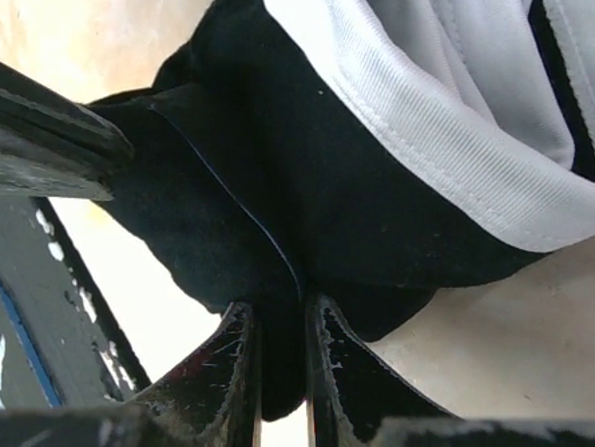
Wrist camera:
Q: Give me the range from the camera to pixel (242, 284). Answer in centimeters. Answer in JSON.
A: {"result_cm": 13.0}
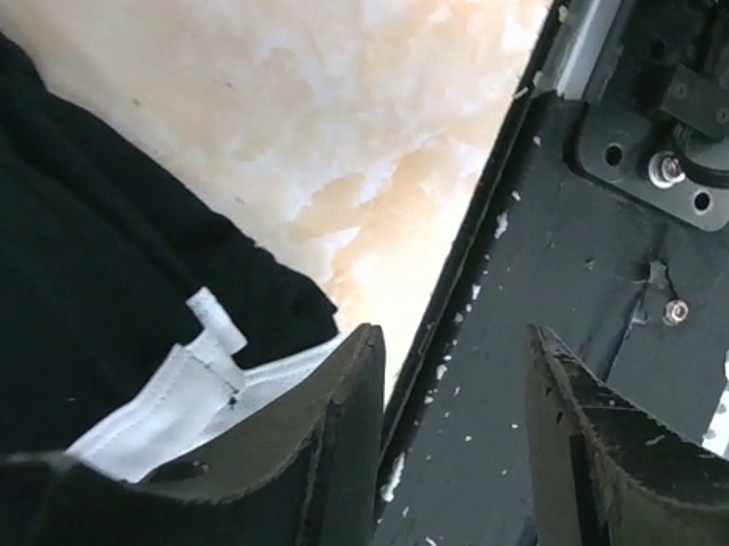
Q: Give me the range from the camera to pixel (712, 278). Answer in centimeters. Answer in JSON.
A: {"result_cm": 24.4}
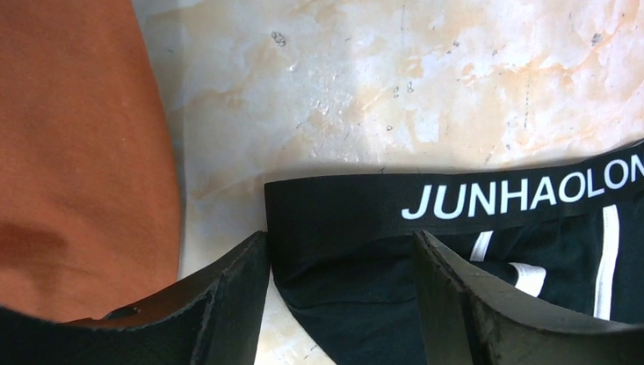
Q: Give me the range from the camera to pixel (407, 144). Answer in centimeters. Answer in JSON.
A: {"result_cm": 16.6}
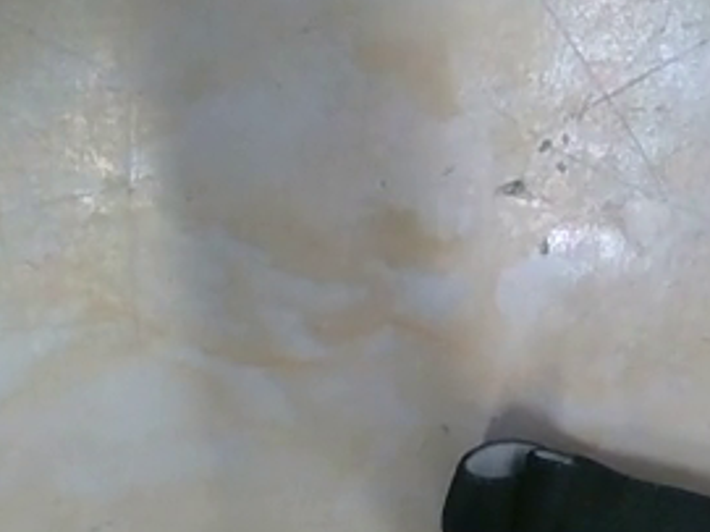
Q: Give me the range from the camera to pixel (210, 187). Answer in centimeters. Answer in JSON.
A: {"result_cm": 12.3}
